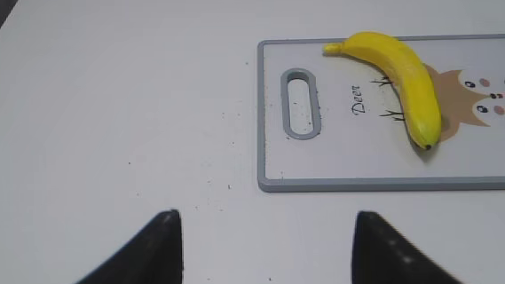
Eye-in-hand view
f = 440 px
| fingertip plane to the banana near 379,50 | 40 centimeters. |
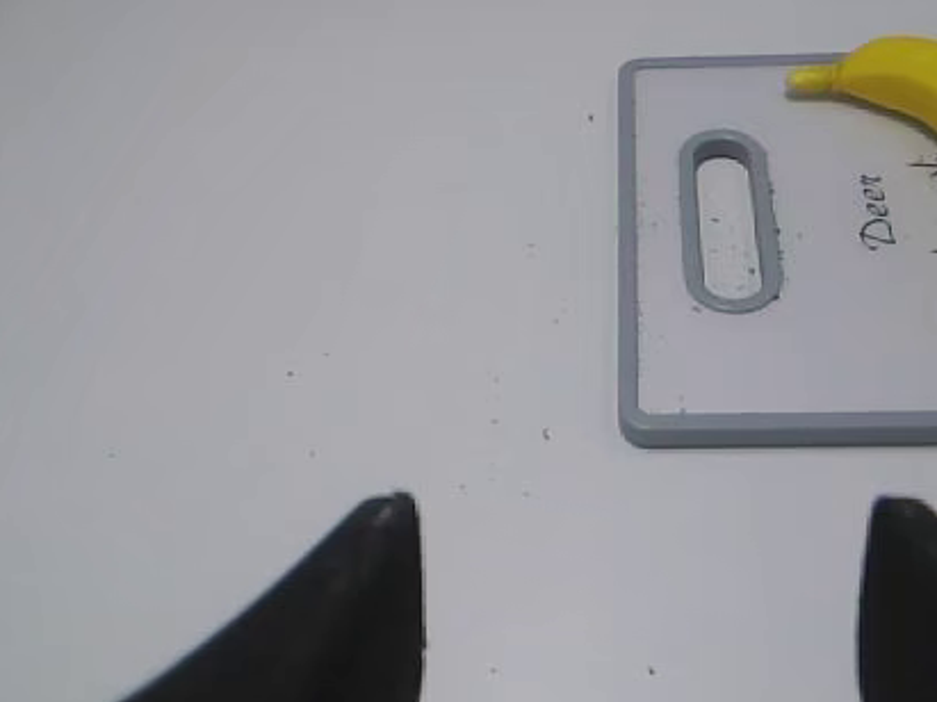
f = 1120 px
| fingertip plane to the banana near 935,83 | 40 centimeters. |
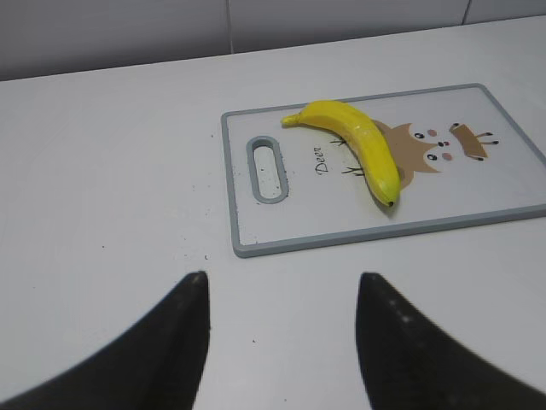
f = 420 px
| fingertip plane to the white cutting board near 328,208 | 31 centimeters. |
